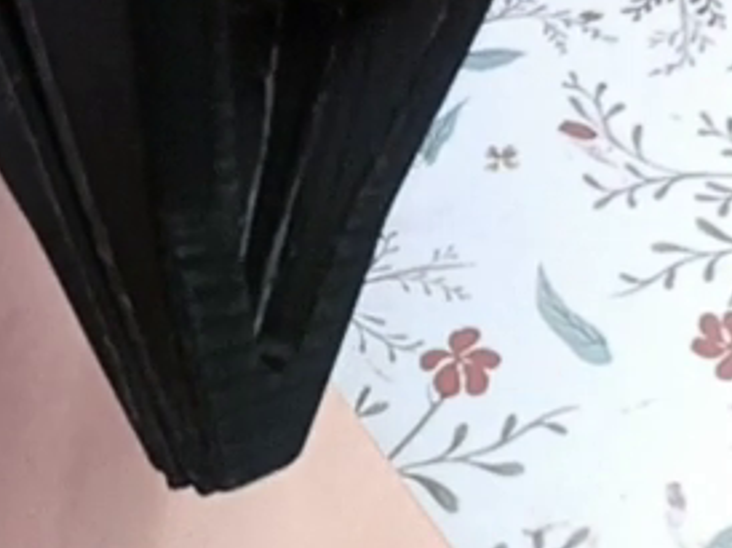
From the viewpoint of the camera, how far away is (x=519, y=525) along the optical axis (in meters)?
0.174

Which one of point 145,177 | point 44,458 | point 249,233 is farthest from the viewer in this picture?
point 44,458

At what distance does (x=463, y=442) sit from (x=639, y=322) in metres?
0.053

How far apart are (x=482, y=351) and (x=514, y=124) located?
8.0cm

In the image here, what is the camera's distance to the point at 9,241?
0.234m

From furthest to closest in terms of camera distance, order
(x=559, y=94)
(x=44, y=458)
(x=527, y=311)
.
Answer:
(x=559, y=94), (x=527, y=311), (x=44, y=458)

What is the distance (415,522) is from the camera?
176mm

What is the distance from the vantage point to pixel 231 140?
82 mm

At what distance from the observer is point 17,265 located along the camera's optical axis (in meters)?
0.228

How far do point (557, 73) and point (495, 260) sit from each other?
0.261 ft

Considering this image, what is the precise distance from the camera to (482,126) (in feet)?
0.840

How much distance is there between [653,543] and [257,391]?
107mm

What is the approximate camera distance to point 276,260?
106 millimetres

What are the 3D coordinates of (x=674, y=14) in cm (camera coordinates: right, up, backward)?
(10.6, 8.5, -29.0)

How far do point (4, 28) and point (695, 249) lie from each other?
18.3 cm

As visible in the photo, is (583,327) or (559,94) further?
(559,94)

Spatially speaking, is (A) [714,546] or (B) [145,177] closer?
(B) [145,177]

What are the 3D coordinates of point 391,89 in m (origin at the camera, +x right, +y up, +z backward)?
(0.003, 0.021, -0.104)

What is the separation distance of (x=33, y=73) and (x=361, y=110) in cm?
3.9

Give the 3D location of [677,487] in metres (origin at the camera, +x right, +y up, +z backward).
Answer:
(0.065, -0.043, -0.178)

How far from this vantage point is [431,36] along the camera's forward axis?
10.2 cm

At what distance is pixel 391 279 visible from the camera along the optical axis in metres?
0.219

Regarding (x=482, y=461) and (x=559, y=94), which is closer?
(x=482, y=461)
